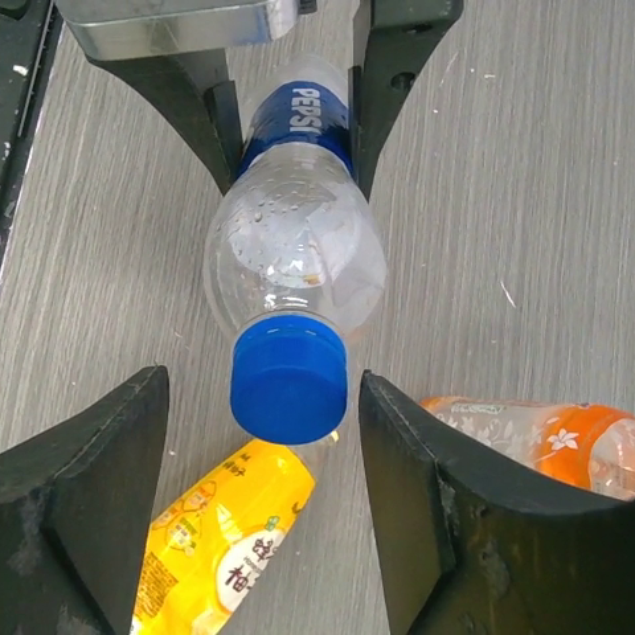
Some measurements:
(1) Can I get the width of the cap at pixel x=290, y=349? A rough figure will do. Don't use digits.
Solution: One inch.
(2) The orange bottle at pixel x=585, y=443 or the cap at pixel x=290, y=349: which one is farther away from the camera?
Solution: The orange bottle.
(3) Can you estimate how far the yellow label at pixel x=216, y=536 is from the cap at pixel x=290, y=349? A rough figure will do. Don't use digits.
Solution: Nine inches.
